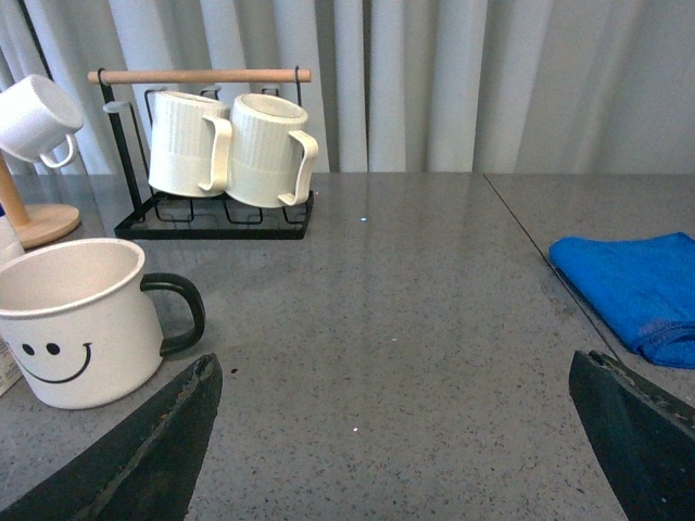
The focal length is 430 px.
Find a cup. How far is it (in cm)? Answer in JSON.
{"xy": [75, 319], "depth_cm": 24.8}
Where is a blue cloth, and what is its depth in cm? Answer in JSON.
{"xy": [640, 287], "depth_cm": 37.7}
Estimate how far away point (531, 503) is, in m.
0.231
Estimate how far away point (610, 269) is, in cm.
39.7
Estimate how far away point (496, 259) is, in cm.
46.3
